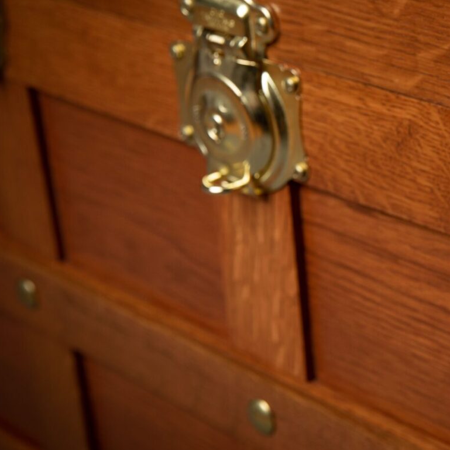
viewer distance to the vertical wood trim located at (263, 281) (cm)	78.1
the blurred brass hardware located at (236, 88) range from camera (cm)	73.1
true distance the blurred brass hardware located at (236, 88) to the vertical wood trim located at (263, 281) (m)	0.103
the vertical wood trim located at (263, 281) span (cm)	8.4
